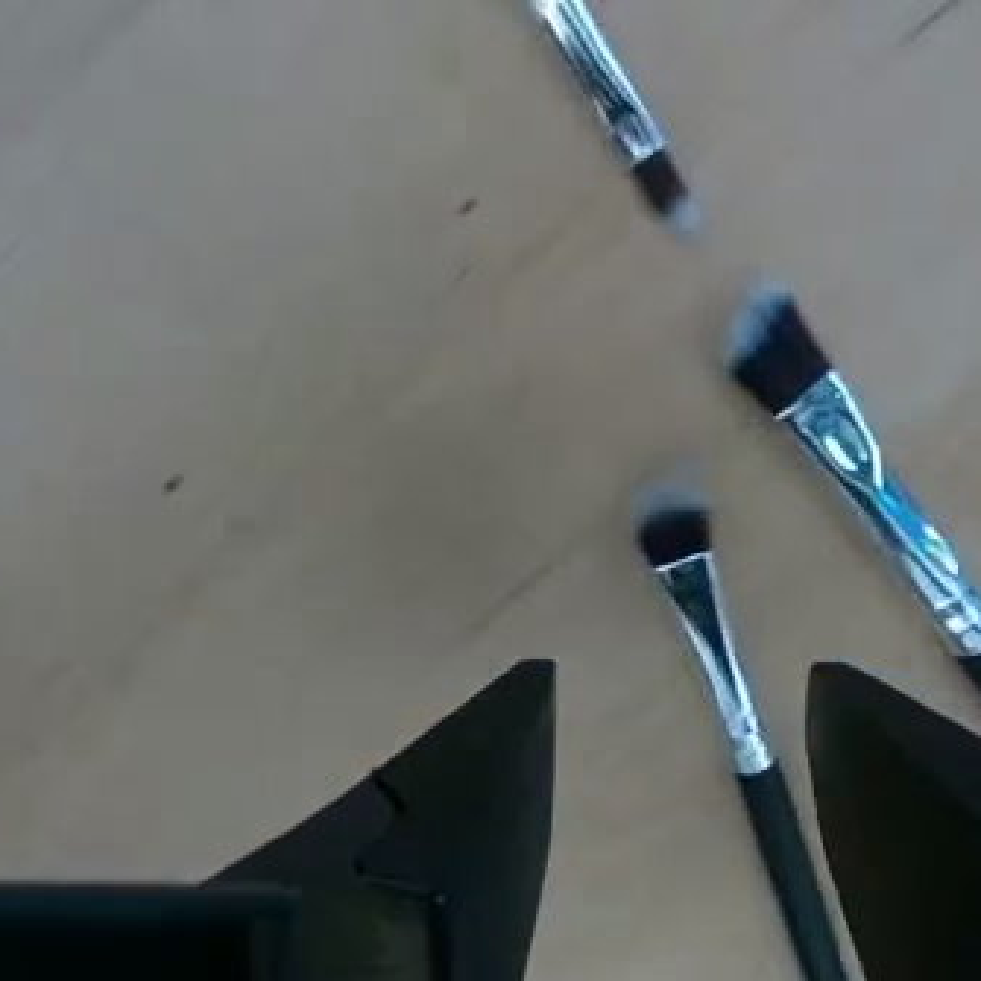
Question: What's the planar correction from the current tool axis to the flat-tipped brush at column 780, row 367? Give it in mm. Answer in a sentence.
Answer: To center the flat-tipped brush at column 780, row 367 on the tool axis, the gripper moves 13mm right and 35mm up.

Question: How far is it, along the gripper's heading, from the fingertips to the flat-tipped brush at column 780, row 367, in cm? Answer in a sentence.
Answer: Along the gripper's pointing direction, the flat-tipped brush at column 780, row 367 lies ahead of the fingertips by 1.8cm.

